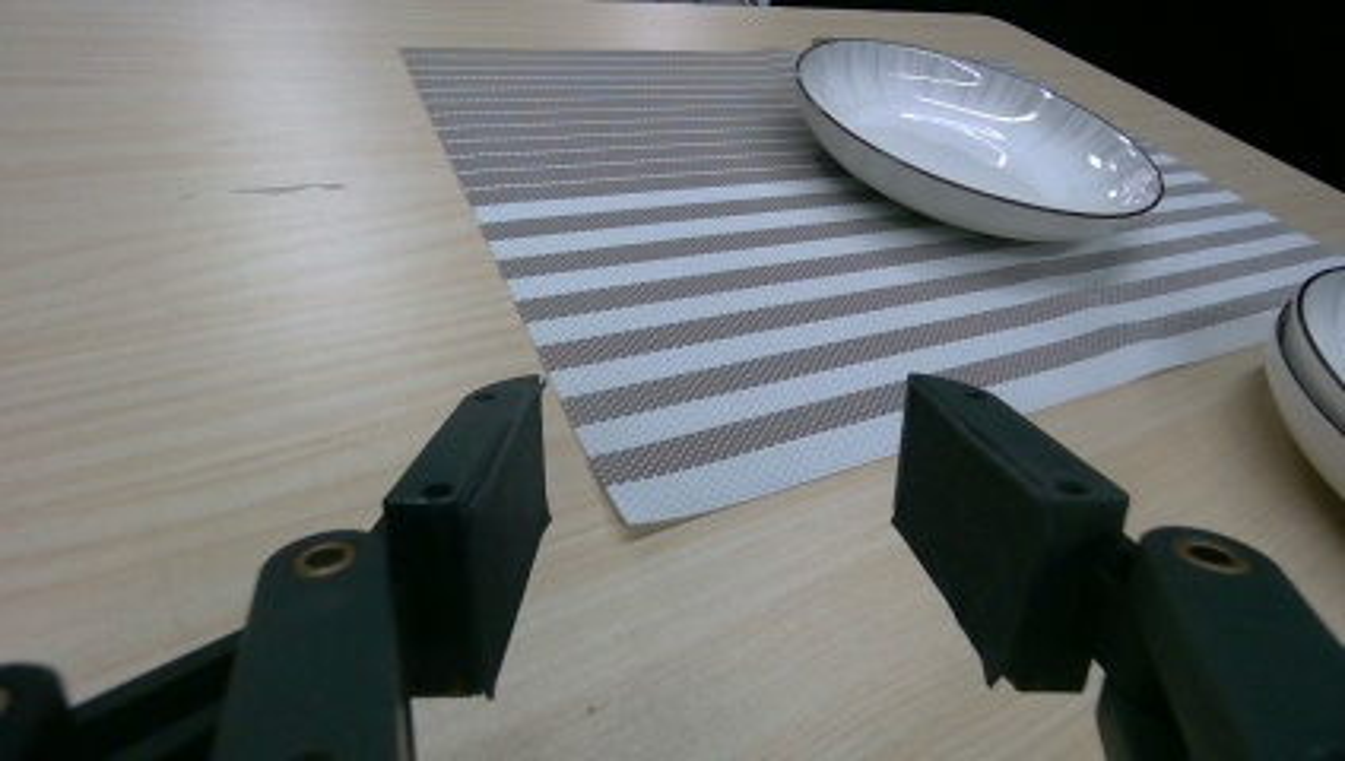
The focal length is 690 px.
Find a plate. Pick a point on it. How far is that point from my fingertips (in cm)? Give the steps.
Where the fingertips would meet: pixel (735, 419), depth ≈ 11.2 cm
Plate: pixel (965, 137), depth ≈ 38.4 cm
Ahead = object depth - fingertip depth = 38.4 - 11.2 = 27.2 cm
Right of the fingertips ≈ 15.6 cm
Down from the fingertips ≈ -14.2 cm
Distance = √(ahead² + right² + down²) = √(27.2² + 15.6² + (-14.2)²) = 34.4 cm
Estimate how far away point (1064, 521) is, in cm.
6.9
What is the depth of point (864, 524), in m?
0.186
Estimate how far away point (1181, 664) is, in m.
0.054
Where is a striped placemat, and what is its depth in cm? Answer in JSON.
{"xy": [740, 293], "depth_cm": 25.0}
